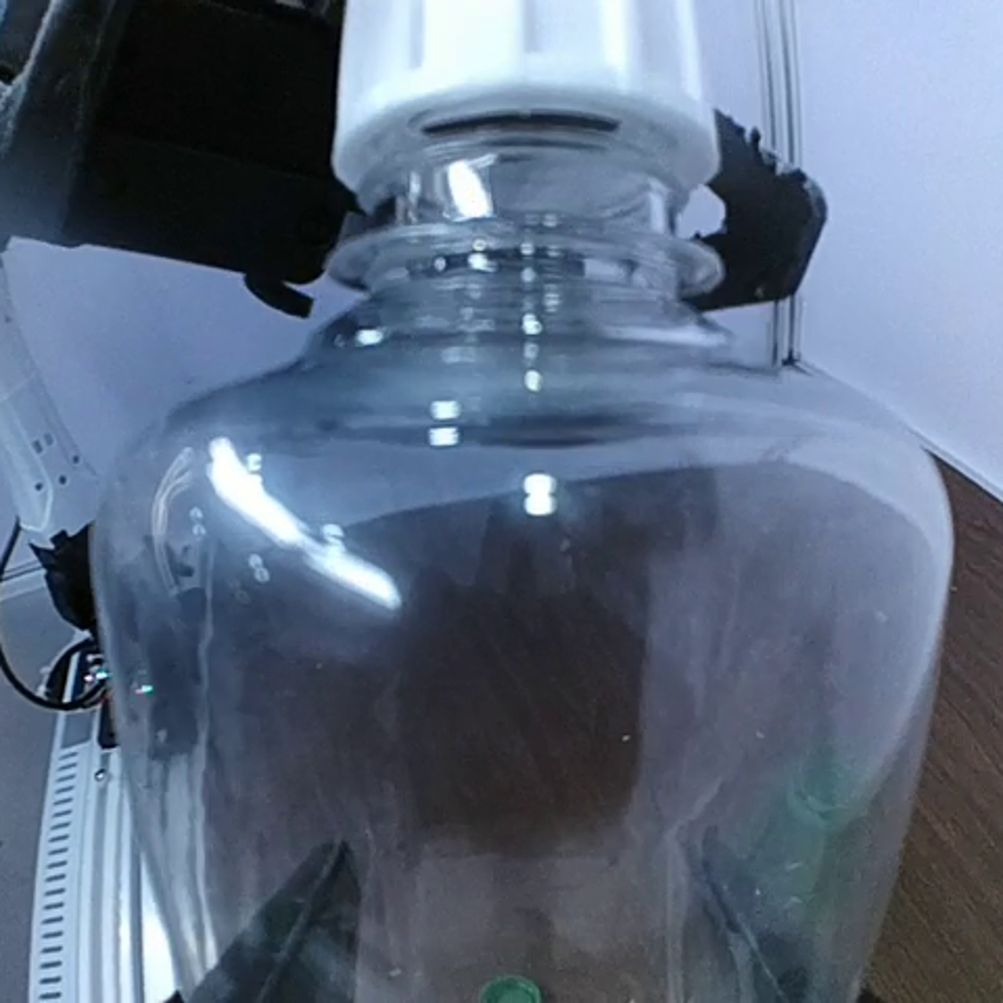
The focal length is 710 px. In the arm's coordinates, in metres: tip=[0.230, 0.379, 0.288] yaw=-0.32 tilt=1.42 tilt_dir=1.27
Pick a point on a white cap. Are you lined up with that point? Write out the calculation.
White cap: pixel (531, 72)
Where the gripper would land, going straight down: below the image
Error right in the image ≈ 0.014 m
Error up in the image ≈ 0.003 m
Image right, in the arm's axes = (cos(yaw), sin(yaw)) = (cos(-0.32), sin(-0.32)) = (0.949, -0.315)
Image up, in the arm's axes = (-sin(yaw), cos(yaw)) = (0.315, 0.949)
Move = error right × image right + error up × image up = 0.014 × (0.949, -0.315) + 0.003 × (0.315, 0.949) = (0.014, -0.002) m
New position = tip + move = (0.230, 0.379) + (0.014, -0.002) = (0.244, 0.377) m
Length of the move = √(0.014² + (-0.002)²) = 0.014 m
Lined up (within 0.02 m)? 0.014 < 0.02, so yes
